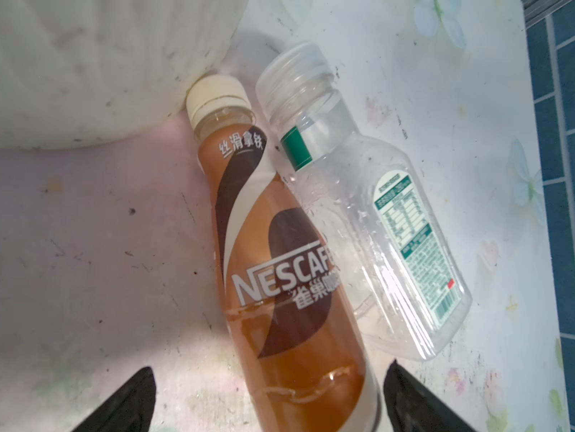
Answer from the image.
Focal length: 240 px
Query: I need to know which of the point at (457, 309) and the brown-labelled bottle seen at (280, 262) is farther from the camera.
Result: point at (457, 309)
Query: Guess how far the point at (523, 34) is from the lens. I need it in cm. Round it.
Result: 39
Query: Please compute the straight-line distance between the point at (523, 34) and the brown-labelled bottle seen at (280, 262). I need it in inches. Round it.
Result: 20
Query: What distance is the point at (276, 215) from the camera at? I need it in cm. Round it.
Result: 10
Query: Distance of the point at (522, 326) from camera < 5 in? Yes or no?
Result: no
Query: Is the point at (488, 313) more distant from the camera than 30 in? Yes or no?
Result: no
